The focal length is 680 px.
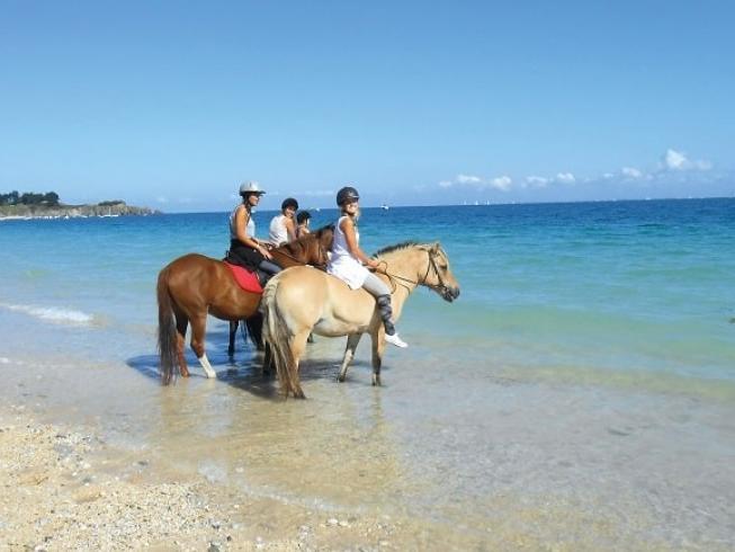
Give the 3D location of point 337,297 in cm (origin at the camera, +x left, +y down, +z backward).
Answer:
(34, 25, -774)

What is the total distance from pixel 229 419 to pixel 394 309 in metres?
2.50

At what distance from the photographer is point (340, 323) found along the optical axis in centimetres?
787

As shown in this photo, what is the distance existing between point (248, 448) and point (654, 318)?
873 cm

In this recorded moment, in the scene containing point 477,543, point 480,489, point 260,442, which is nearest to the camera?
point 477,543

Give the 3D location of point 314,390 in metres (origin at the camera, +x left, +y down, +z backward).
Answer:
(0.64, 1.37, -8.23)

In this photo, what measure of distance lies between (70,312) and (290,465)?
10933 millimetres

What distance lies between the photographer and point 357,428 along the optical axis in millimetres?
6637

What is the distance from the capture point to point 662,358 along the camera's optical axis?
9.38 m

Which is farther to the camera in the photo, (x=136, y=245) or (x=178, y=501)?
(x=136, y=245)

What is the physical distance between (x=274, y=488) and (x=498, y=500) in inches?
64.9

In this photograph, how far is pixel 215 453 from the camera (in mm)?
5887

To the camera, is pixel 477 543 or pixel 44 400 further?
pixel 44 400

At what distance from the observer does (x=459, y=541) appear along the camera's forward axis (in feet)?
14.2

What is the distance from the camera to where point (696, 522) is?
4.61 m

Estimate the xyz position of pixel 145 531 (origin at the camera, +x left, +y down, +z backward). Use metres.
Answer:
(1.41, 1.62, -4.34)

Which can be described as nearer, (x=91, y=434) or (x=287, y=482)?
(x=287, y=482)

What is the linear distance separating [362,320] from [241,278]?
1779 mm

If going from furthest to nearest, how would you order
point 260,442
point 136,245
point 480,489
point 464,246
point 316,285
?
point 136,245 → point 464,246 → point 316,285 → point 260,442 → point 480,489

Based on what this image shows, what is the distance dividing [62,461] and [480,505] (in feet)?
11.1

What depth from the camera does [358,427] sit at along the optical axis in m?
6.67

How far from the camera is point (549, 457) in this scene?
580 cm

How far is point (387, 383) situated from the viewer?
846cm
